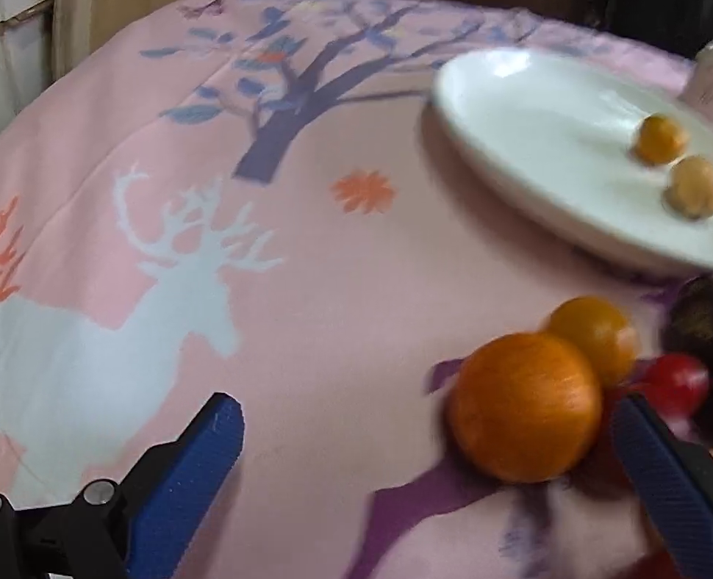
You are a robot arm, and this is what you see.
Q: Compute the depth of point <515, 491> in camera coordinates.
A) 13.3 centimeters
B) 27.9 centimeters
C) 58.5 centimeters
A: A) 13.3 centimeters
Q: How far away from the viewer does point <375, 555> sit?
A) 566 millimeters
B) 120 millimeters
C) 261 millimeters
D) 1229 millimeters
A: B) 120 millimeters
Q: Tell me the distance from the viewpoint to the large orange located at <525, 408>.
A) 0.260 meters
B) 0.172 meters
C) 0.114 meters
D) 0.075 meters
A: C) 0.114 meters
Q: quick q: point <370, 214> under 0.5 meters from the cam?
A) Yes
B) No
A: A) Yes
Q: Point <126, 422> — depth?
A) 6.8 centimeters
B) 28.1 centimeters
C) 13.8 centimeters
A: C) 13.8 centimeters
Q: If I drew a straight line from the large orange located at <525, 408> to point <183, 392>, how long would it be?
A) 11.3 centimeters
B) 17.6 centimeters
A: A) 11.3 centimeters
